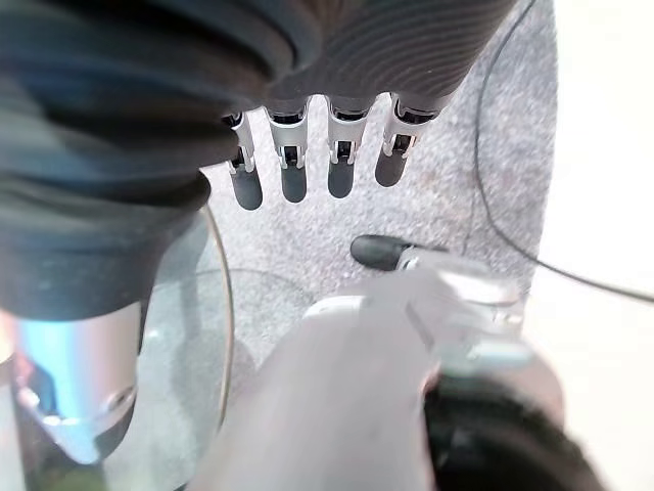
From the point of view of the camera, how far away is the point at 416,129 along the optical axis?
130mm

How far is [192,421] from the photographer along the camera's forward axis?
0.757 m

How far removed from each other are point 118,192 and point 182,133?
0.53 inches

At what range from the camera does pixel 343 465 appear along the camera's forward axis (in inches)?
5.56

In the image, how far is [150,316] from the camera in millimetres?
778

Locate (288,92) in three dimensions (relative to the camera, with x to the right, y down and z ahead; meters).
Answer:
(-0.006, -0.044, 0.084)

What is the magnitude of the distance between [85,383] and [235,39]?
64 millimetres

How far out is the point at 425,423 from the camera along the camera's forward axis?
0.150 meters

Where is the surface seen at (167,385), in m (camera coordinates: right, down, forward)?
(-0.340, 0.291, 0.771)

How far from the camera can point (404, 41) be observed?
2.47 inches

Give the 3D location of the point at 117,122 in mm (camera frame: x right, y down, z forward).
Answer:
(-25, -18, 42)

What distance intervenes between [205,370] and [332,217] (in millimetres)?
458

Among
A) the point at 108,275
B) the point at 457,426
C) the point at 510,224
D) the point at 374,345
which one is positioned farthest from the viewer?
the point at 510,224

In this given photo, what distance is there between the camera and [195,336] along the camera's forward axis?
755mm

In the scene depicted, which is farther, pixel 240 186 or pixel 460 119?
pixel 460 119

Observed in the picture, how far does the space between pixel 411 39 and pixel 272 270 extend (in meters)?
0.659

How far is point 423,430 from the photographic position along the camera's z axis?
149 mm

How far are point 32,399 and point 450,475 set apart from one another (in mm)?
146

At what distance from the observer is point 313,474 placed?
14.1cm

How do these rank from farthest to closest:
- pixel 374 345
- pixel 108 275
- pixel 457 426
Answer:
pixel 374 345
pixel 457 426
pixel 108 275

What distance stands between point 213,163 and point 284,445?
0.141m

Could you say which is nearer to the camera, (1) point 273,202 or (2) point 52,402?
(2) point 52,402

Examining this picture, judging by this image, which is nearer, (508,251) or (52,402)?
(52,402)
